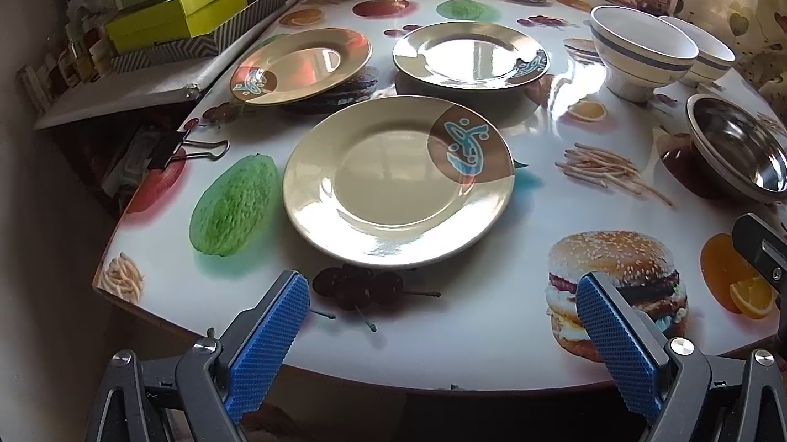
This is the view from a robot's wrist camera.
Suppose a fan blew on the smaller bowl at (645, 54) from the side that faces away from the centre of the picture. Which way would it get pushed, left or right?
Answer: Left.
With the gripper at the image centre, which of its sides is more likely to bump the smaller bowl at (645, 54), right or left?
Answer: Right.
